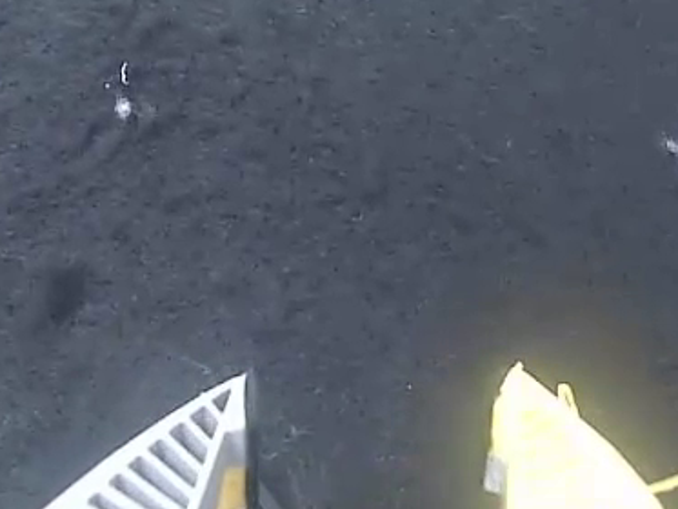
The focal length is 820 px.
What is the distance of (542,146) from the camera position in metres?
0.277

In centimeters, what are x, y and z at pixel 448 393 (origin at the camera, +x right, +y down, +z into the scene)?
(2.9, 3.7, 21.8)

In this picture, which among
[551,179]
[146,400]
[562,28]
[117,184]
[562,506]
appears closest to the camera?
[562,506]

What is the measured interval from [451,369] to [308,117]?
9.3 centimetres

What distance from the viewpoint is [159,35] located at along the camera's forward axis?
267 millimetres

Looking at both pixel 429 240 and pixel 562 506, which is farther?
pixel 429 240

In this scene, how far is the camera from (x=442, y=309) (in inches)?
9.16

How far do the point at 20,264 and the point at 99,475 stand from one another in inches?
4.83

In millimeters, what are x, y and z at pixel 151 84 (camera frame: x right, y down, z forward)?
(-57, -52, 255)

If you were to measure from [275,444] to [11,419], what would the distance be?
0.061 m

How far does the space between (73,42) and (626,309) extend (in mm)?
186

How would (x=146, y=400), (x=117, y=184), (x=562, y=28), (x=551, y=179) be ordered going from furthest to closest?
(x=562, y=28) → (x=551, y=179) → (x=117, y=184) → (x=146, y=400)

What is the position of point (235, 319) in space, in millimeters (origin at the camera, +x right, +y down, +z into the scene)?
(-27, 17, 217)

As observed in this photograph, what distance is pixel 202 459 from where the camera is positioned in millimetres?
113

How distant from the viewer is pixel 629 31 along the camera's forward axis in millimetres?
321

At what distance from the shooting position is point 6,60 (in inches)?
9.74

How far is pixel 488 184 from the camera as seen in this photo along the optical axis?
262 millimetres

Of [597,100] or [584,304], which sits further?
[597,100]

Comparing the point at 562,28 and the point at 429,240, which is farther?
the point at 562,28

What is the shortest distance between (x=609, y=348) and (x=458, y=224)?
0.057 meters

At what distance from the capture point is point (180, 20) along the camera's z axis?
0.273 metres

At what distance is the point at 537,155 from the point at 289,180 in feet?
0.280

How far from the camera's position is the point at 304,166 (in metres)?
0.250
